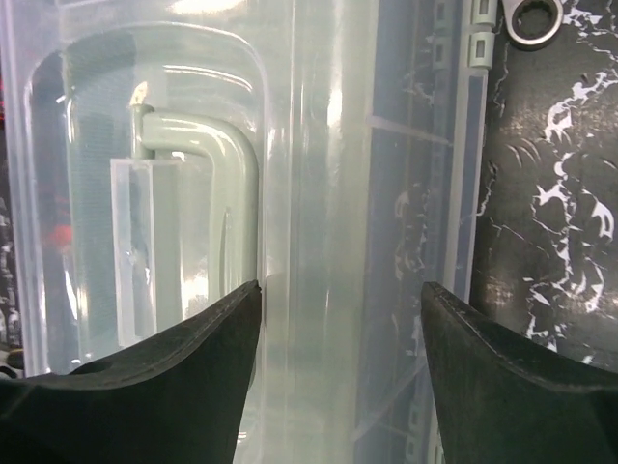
> Order the spot at pixel x=144, y=133 and the spot at pixel x=113, y=321 by distance to the camera: which is closest?
The spot at pixel x=144, y=133
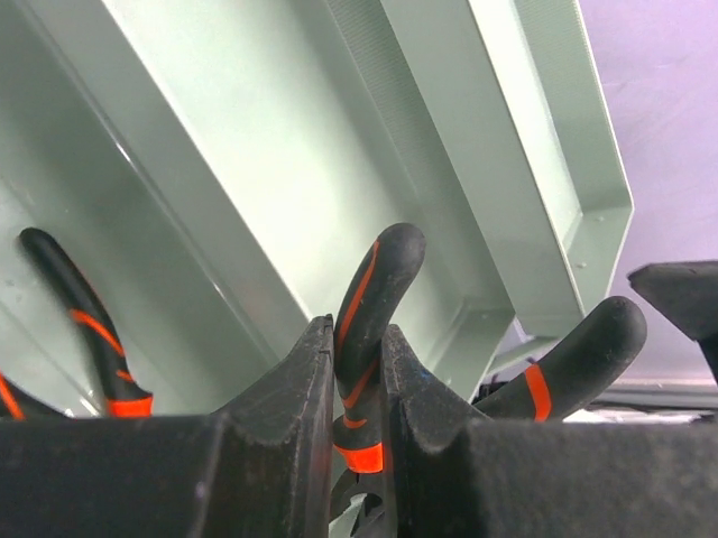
> Order the spot at pixel x=620, y=92 and the spot at pixel x=7, y=266 by distance to the camera: which is closest?
The spot at pixel x=7, y=266
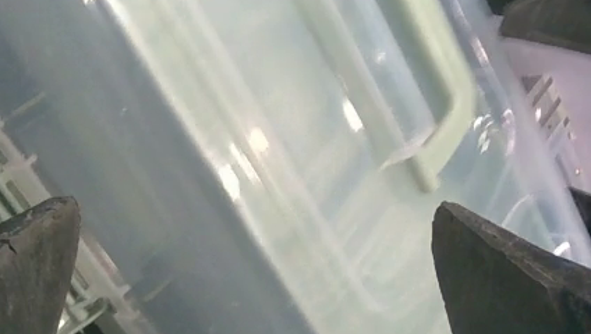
> Order the spot at pixel x=367, y=247 and the spot at pixel x=17, y=333 by distance to the camera: which is closest?
The spot at pixel x=17, y=333
